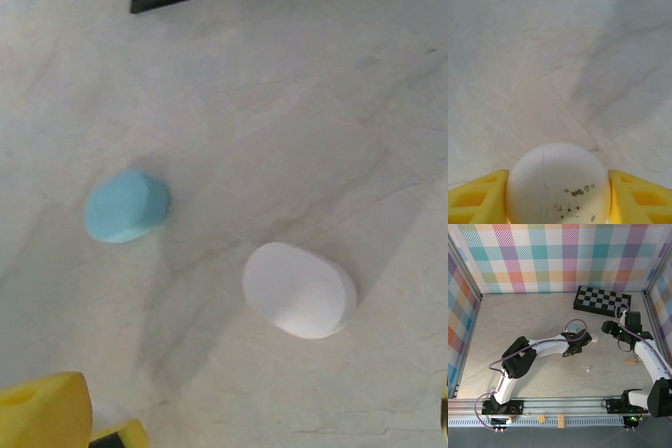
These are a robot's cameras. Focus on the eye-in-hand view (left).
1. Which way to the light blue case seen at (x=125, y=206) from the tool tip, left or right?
Should be left.
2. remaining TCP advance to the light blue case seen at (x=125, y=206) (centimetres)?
20.9cm more.
